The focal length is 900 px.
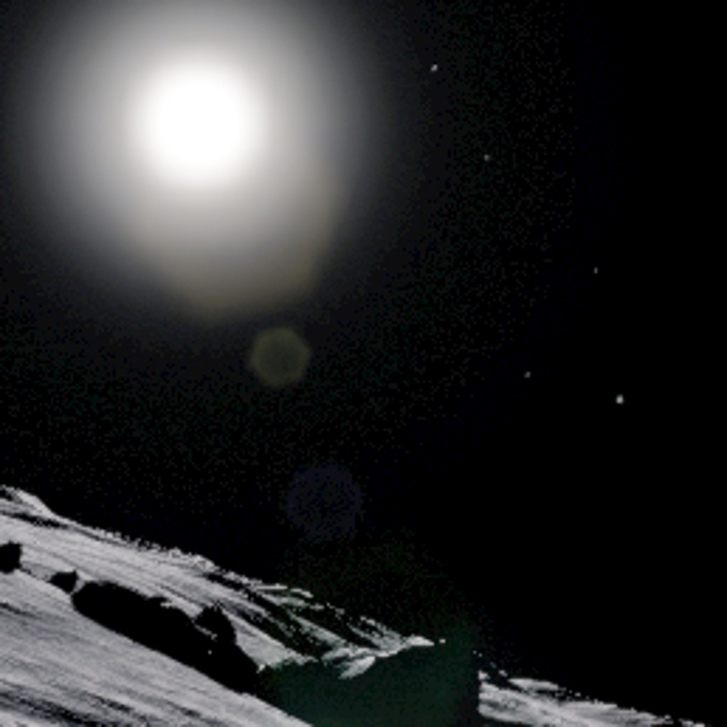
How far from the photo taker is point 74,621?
35.2m

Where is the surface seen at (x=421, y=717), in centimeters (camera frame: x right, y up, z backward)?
(232, -1537, -3784)

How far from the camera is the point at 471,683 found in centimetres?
4126

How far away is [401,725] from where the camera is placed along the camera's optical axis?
121ft

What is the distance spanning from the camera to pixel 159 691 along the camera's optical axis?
26.4 m

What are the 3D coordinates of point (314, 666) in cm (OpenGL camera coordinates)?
(-259, -1521, -4338)

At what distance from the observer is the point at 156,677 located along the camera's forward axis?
94.5ft

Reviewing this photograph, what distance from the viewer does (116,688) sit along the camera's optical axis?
24383mm

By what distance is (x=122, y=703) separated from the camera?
22.7m

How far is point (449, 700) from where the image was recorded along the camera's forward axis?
1551 inches

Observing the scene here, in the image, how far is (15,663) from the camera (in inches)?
895
